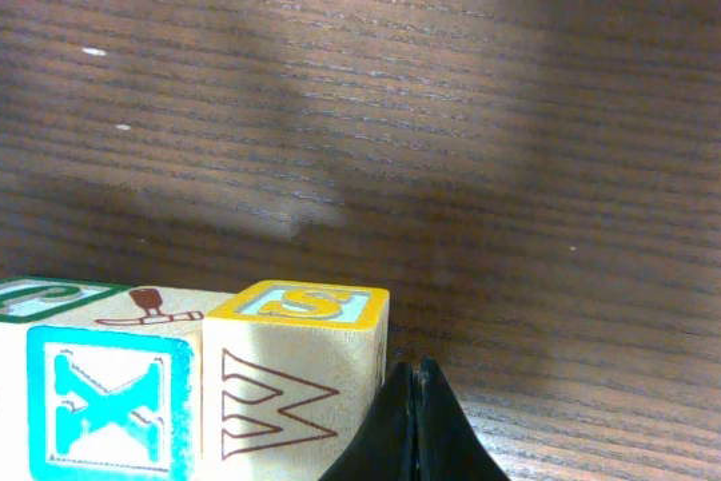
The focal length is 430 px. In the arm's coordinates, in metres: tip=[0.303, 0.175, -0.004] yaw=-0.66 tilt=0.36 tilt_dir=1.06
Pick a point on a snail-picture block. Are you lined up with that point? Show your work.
Snail-picture block: at (297, 333)
Spot straight below the gripper: (405, 383)
Offset right in the image ≈ -0.017 m
Offset up in the image ≈ 0.020 m
Image right, in the arm's axes = (cos(yaw), sin(yaw)) = (cos(-0.66), sin(-0.66)) = (0.790, -0.613)
Image up, in the arm's axes = (-sin(yaw), cos(yaw)) = (0.613, 0.790)
Move = offset right × image right + offset up × image up = -0.017 × (0.790, -0.613) + 0.020 × (0.613, 0.790) = (-0.001, 0.026) m
Target = tip + move = (0.303, 0.175) + (-0.001, 0.026) = (0.302, 0.201) m
Distance to move = √((-0.001)² + 0.026²) = 0.026 m
Lined up (within 0.02 m)? 0.026 ≥ 0.02, so no
